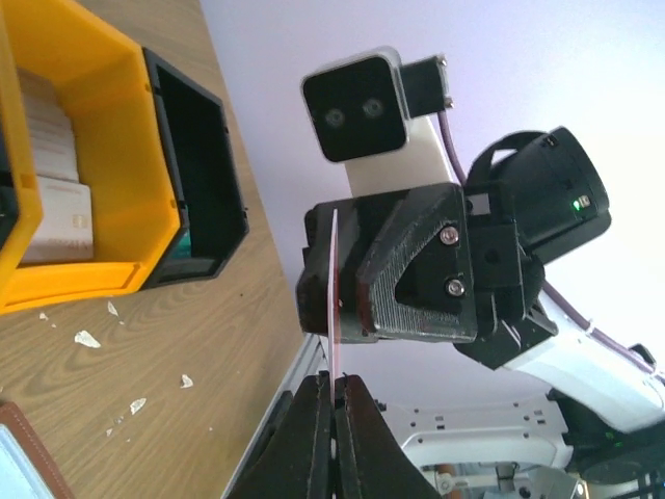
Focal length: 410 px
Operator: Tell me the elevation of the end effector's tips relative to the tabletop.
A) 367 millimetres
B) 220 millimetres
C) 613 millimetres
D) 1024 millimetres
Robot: B
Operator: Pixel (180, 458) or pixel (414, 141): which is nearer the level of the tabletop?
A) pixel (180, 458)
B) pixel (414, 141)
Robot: A
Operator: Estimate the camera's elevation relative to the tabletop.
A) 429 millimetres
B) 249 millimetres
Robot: B
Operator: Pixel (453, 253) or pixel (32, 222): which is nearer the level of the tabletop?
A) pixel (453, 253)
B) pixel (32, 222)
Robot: B
